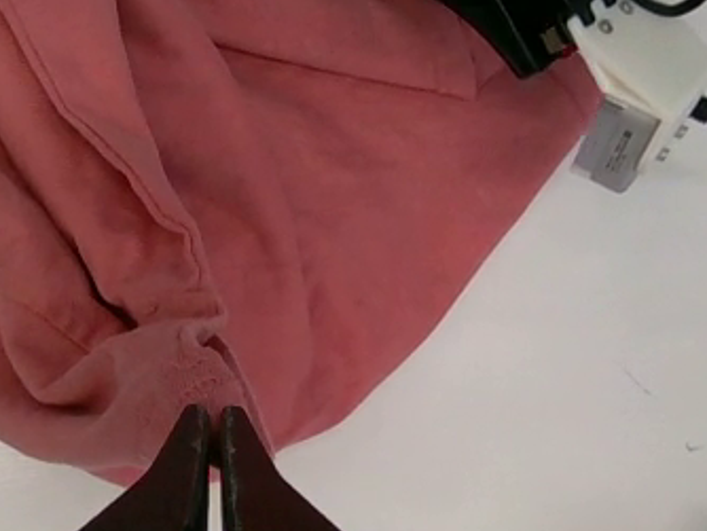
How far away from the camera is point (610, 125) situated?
35.8 cm

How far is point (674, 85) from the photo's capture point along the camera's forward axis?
13.69 inches

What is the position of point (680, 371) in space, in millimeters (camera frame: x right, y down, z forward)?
(201, 67, 546)

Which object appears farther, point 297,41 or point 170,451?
point 297,41

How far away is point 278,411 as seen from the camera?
387 mm

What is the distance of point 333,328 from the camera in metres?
0.411

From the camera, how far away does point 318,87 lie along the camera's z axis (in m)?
0.401

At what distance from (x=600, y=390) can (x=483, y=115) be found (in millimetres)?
189

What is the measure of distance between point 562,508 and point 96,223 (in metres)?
0.362

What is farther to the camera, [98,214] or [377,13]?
[377,13]

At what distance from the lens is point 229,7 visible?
0.366m

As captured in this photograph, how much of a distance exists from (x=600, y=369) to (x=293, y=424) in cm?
21.0

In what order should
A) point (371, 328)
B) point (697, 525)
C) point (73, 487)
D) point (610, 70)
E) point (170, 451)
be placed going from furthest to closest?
1. point (697, 525)
2. point (371, 328)
3. point (73, 487)
4. point (610, 70)
5. point (170, 451)

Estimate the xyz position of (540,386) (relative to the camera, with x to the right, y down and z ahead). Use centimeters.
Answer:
(10.6, 7.1, 49.7)

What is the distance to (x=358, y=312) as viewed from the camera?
416 millimetres

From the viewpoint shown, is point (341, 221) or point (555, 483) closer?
point (341, 221)

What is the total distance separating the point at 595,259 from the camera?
0.503 m

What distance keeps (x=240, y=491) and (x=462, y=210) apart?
0.350 metres

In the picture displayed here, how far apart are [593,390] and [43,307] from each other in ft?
1.169

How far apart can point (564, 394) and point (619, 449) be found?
0.200 feet

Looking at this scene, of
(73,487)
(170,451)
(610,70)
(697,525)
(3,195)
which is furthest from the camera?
(697,525)

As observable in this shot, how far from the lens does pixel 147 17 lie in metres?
0.331

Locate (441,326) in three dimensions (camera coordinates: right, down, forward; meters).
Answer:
(0.046, 0.034, 0.460)
